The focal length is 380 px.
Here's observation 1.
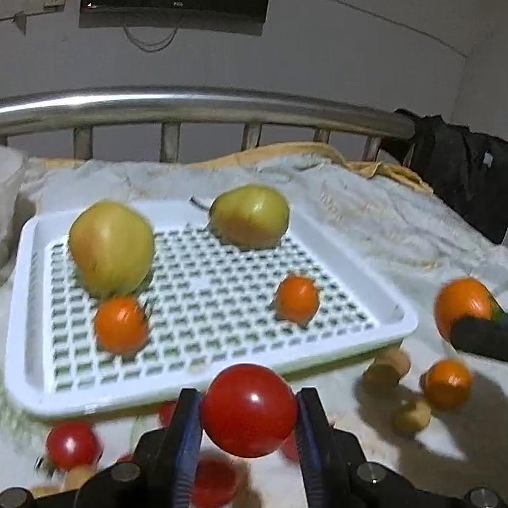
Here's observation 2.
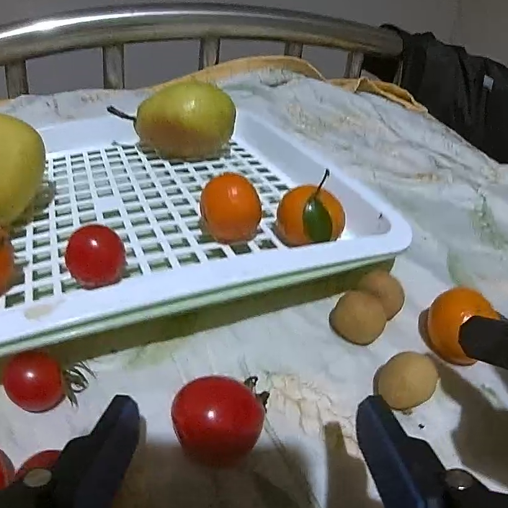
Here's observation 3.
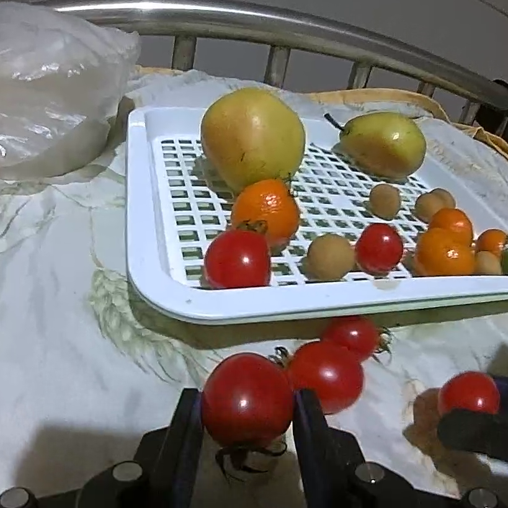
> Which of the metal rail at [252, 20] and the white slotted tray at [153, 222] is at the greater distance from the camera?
The metal rail.
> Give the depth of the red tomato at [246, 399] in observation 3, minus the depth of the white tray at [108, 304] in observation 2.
-3 cm.
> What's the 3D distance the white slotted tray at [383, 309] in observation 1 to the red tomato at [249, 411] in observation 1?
Around 26 cm.
